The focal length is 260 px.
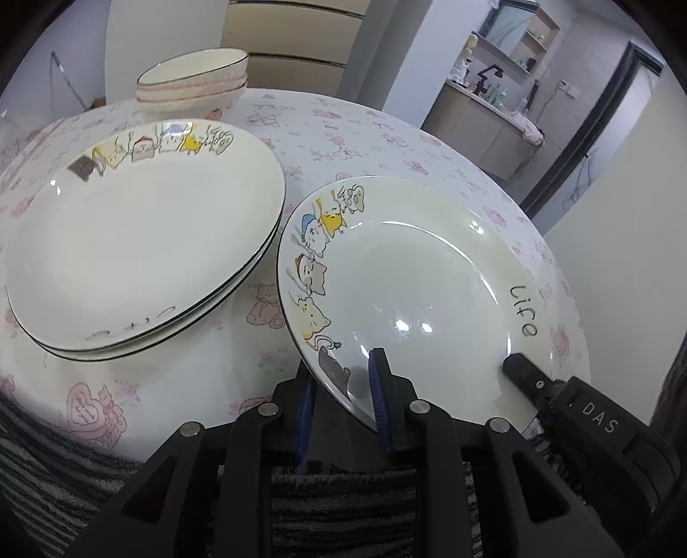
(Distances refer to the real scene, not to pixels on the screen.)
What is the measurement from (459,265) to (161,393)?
222 millimetres

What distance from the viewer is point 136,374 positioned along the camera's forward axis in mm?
96

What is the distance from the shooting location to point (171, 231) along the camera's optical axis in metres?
0.140

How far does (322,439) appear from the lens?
111 mm

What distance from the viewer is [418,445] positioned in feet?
0.209

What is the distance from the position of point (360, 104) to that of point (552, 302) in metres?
1.509

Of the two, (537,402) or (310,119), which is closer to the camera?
(537,402)

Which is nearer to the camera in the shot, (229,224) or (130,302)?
(130,302)

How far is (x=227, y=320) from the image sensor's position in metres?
0.130

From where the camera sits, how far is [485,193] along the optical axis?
0.345m

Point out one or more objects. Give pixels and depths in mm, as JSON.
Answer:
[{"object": "white plate", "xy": [407, 292], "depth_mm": 174}]

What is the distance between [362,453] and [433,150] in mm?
426

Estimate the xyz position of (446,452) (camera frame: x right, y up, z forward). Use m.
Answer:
(0.027, -0.042, 0.055)

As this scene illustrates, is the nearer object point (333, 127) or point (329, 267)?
point (329, 267)

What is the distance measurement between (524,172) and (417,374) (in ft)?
6.459

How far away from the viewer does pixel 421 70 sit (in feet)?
2.796

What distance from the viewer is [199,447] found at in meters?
0.056

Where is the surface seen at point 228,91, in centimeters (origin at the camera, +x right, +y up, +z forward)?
(-10.5, 18.1, 17.4)
